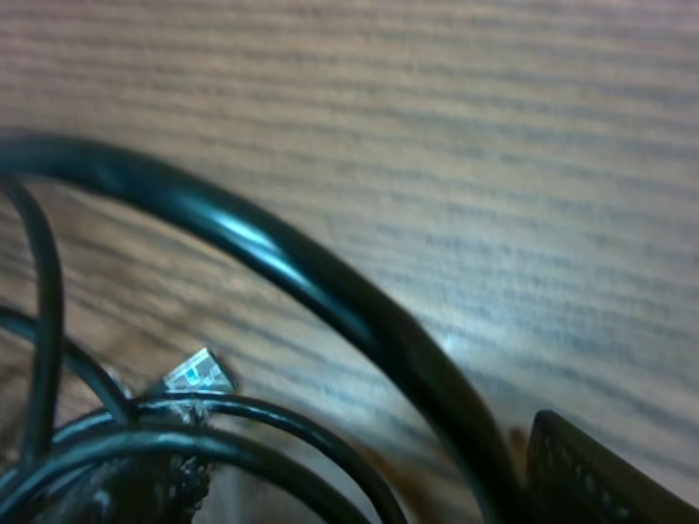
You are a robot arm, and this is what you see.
The extra depth of the spot at [353, 431] over the spot at [602, 465] is 4.5 centimetres.
The extra depth of the spot at [366, 175] over the spot at [682, 393] is 3.2 centimetres.
The distance between the camera and the spot at [382, 201] comes out to 13.2 centimetres.
